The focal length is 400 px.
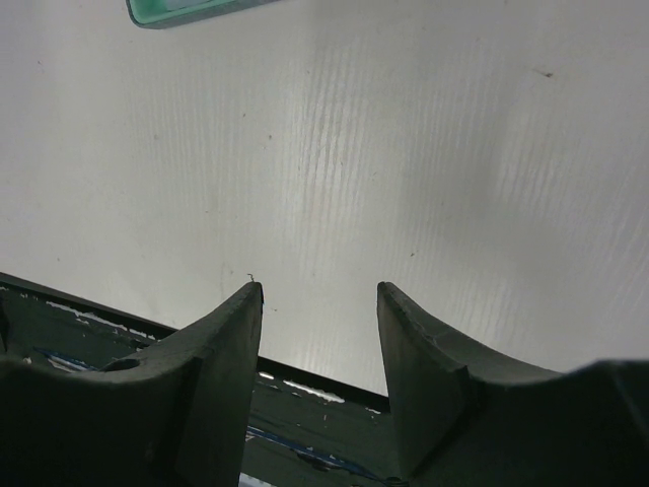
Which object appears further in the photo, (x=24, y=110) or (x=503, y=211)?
(x=24, y=110)

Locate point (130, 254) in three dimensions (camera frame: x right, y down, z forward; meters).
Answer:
(-0.152, 0.007, 0.308)

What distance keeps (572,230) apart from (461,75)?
0.308 ft

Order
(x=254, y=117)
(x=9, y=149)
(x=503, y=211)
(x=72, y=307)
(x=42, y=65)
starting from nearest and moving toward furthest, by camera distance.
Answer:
(x=503, y=211), (x=254, y=117), (x=42, y=65), (x=9, y=149), (x=72, y=307)

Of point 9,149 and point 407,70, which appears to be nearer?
point 407,70

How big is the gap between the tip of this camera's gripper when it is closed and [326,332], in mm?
126

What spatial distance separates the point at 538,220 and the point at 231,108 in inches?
7.15

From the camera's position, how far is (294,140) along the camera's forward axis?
0.229 m

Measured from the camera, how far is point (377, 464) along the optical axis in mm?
286

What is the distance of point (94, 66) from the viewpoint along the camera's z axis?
0.260 m

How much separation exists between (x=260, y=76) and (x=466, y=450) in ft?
0.700

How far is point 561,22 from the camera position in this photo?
0.169 metres

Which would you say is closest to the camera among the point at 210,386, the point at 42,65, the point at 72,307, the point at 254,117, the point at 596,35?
the point at 210,386

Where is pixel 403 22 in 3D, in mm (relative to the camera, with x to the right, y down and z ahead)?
(38, -107, 190)

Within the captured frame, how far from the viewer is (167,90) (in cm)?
24.7

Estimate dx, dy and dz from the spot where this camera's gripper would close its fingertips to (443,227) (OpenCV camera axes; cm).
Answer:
(6.7, -2.6, 6.7)

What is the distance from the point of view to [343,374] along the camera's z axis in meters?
0.275

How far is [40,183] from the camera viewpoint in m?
0.316

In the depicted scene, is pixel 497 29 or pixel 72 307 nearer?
pixel 497 29

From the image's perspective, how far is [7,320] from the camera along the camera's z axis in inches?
15.59

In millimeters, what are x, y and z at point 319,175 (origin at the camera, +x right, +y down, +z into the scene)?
(-3, -41, 231)

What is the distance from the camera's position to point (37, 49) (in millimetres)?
272

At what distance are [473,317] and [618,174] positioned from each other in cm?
10.1

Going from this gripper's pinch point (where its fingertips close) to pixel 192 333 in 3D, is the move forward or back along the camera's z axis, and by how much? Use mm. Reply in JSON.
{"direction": "back", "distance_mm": 54}

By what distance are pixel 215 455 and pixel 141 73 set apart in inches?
9.63

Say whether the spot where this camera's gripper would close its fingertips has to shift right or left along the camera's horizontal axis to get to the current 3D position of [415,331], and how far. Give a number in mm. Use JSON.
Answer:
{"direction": "right", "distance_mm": 24}

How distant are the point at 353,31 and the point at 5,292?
405 mm
